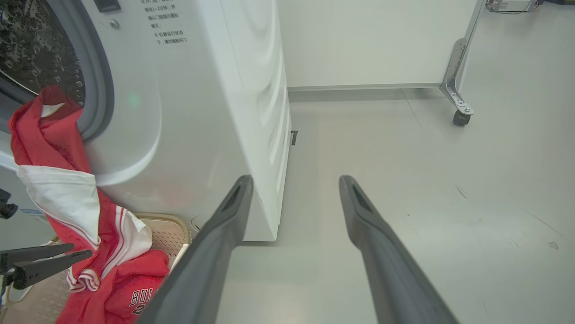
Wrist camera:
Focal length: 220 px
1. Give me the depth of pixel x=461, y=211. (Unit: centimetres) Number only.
50.8
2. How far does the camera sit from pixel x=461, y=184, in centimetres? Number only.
56.3
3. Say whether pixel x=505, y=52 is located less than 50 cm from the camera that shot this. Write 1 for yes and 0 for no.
0
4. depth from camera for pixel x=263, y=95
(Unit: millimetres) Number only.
401
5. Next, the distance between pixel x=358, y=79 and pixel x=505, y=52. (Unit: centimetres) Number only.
103.1
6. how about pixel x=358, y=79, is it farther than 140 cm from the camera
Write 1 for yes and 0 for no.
0
